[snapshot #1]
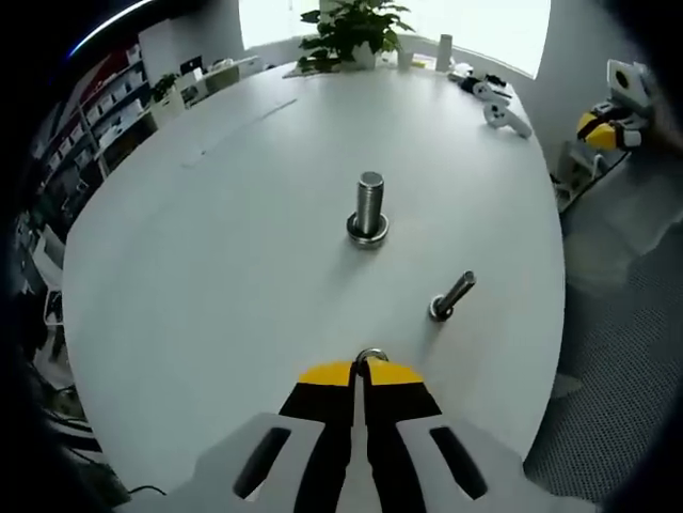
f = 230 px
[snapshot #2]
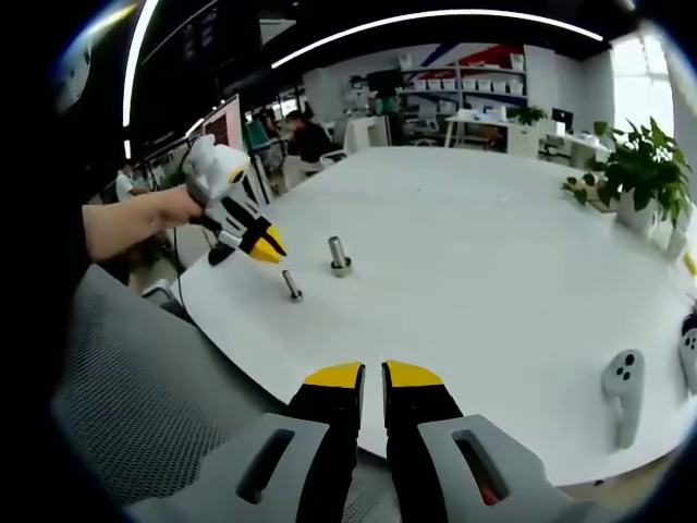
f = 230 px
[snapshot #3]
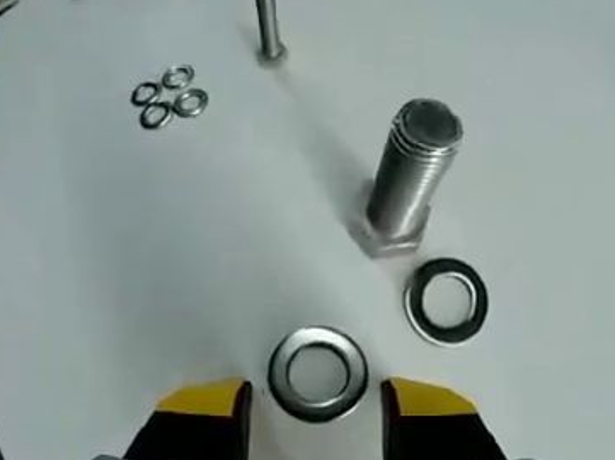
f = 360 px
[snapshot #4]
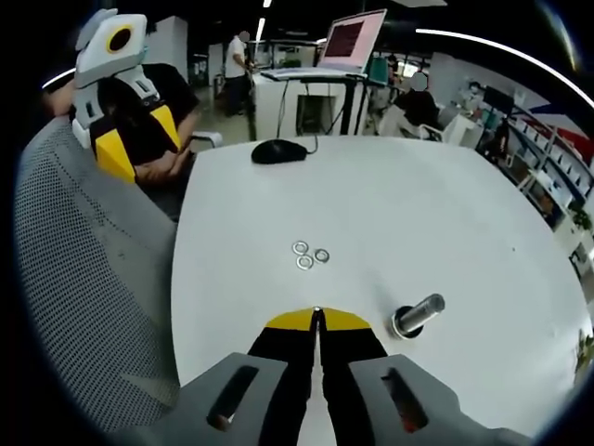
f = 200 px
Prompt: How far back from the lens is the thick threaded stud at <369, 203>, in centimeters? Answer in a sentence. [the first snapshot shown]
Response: The thick threaded stud at <369, 203> appears at a camera distance of 16.3 cm.

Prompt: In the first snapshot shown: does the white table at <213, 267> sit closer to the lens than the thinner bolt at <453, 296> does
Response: No

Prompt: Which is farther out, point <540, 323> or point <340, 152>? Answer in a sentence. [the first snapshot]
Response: When point <540, 323> and point <340, 152> are compared by camera distance, the farther is point <340, 152>.

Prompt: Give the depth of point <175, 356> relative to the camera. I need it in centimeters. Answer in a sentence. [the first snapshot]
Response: The distance from the camera to point <175, 356> comes out to 14.4 cm.

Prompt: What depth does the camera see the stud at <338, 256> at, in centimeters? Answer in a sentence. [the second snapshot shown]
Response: Along the camera's viewing axis, the stud at <338, 256> is 37.1 cm out.

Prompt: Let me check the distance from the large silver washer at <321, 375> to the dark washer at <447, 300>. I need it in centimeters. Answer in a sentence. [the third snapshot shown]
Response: Taking depth into account, the large silver washer at <321, 375> and the dark washer at <447, 300> are 5.7 cm apart.

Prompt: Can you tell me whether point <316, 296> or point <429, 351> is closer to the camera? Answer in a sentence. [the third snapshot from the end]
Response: Checking point <316, 296> against point <429, 351>, the one with less depth is point <429, 351>.

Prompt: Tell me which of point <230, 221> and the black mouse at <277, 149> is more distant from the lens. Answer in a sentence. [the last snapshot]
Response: When point <230, 221> and the black mouse at <277, 149> are compared by camera distance, the farther is the black mouse at <277, 149>.

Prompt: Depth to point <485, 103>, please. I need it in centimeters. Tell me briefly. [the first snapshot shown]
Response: Measured from the camera, point <485, 103> is 49.5 cm away.

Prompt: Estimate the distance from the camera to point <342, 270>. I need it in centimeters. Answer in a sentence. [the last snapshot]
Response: As far as I can tell, point <342, 270> is 21.6 cm from the camera.

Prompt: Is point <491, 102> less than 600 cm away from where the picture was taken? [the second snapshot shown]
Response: Yes

